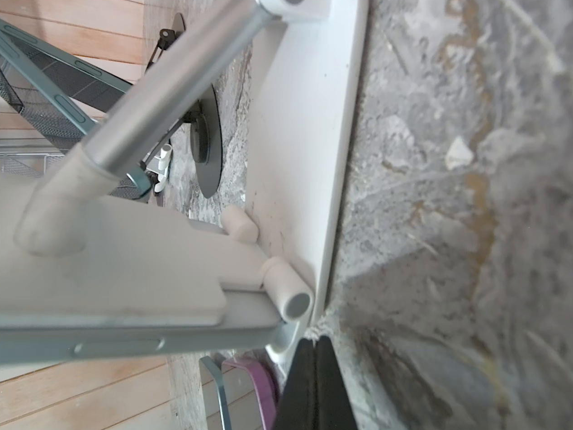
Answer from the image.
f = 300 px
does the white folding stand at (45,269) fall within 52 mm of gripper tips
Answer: No.
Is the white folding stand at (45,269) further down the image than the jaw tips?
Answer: No.
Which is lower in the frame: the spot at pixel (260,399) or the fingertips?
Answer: The spot at pixel (260,399).
